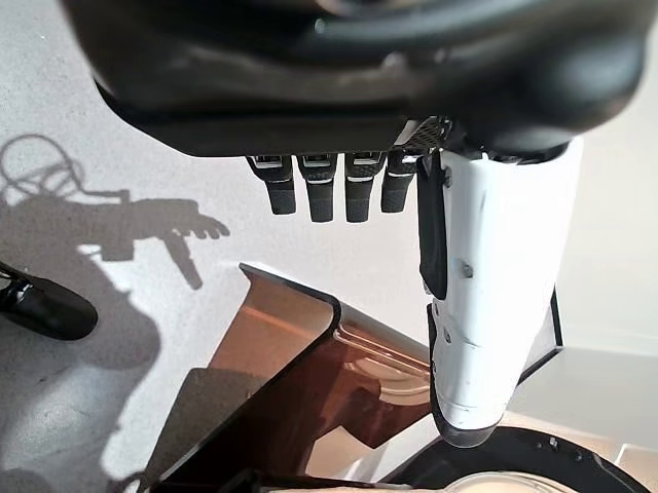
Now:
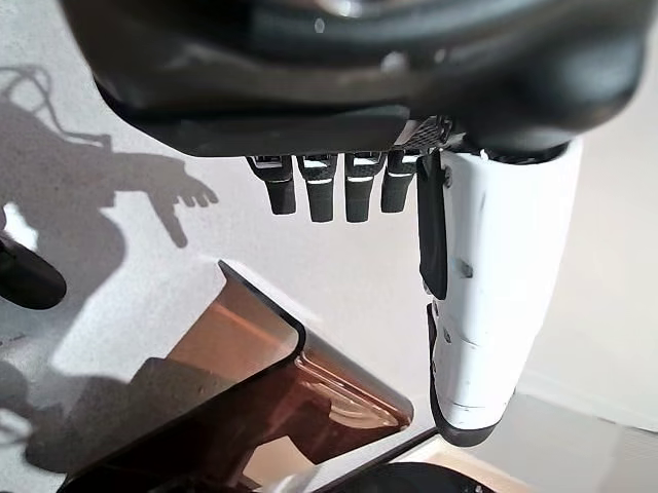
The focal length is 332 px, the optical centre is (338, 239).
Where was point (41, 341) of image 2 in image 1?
[84, 370]
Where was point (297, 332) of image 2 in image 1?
[331, 305]
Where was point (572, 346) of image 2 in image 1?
[614, 290]
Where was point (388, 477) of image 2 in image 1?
[452, 447]
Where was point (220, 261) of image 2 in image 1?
[241, 264]
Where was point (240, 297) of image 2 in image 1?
[267, 296]
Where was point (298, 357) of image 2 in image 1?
[336, 330]
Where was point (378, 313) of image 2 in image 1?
[408, 291]
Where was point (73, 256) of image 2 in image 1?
[98, 282]
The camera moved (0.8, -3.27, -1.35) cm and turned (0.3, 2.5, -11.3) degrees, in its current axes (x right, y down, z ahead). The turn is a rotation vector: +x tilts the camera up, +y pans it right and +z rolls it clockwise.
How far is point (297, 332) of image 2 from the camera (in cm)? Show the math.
Same point in image 1: (331, 305)
Lens distortion: small
With the camera's turn undone = (331, 305) rotated by (-0.3, -2.5, 11.3) degrees = (304, 303)
Disparity in y = 303 − 332 = -29 px
Pixels from centre = 303 − 239 = 64 px
Depth = (focal length × move down − pixels from centre × move ahead) / disparity = (332 × (-3.27) − 64 × (-1.35)) / (-29) = (-1085.64 − (-86.4)) / (-29) = -999.24 / (-29) = 34.5 cm
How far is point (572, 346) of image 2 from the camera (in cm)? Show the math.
Same point in image 1: (614, 290)
Lens distortion: small
With the camera's turn undone = (614, 290) rotated by (-0.3, -2.5, 11.3) degrees = (576, 340)
Disparity in y = 340 − 346 = -6 px, too small to triangulate
Estimated depth ≈ 147.2 cm
